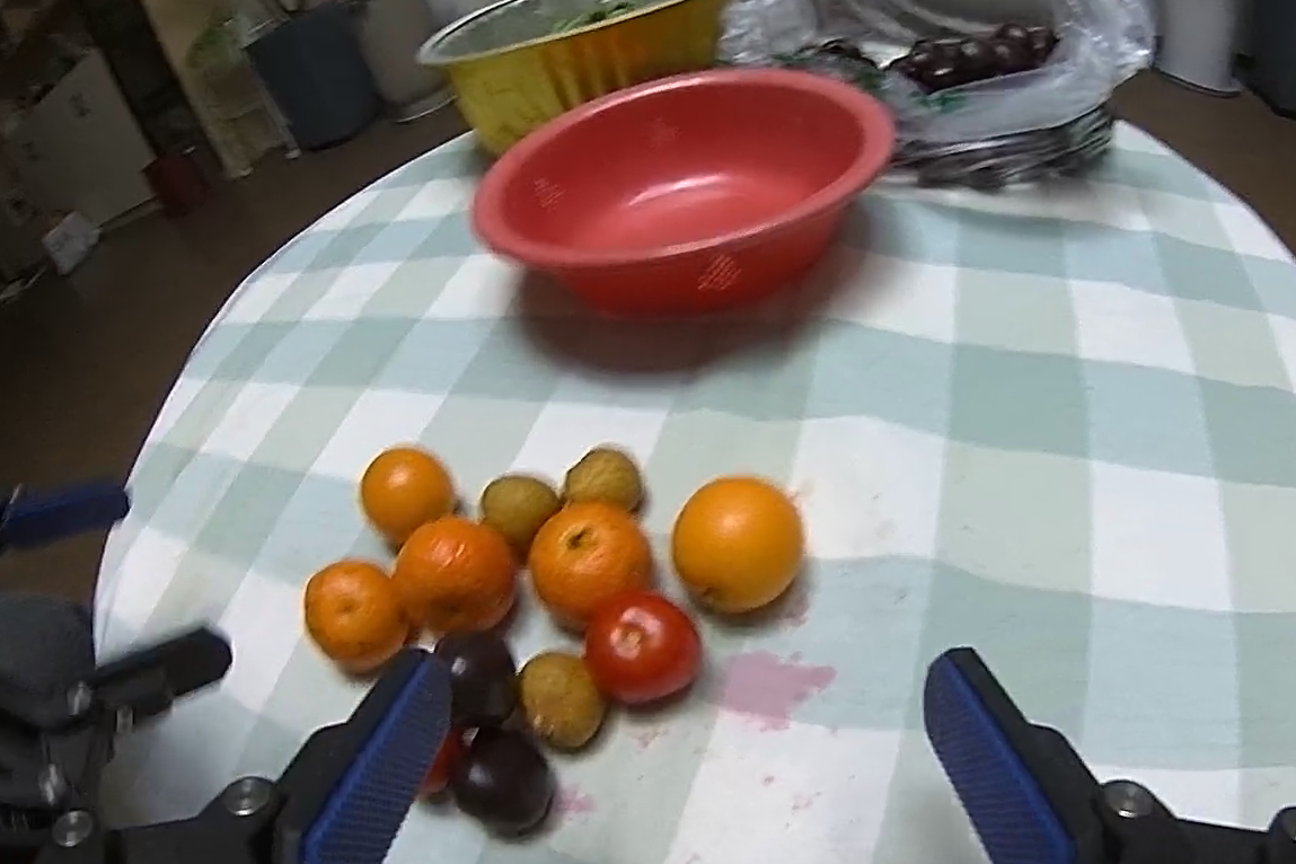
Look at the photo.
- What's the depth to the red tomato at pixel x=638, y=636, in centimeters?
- 17.3 centimeters, roughly.
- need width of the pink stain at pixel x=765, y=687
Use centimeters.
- About 2.5 centimeters.
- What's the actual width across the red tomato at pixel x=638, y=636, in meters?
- It measures about 0.030 meters.
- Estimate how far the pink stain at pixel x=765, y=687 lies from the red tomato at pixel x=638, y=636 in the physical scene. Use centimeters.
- That's roughly 4.1 centimeters.
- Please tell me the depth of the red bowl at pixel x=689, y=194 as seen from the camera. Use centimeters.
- 36.0 centimeters.
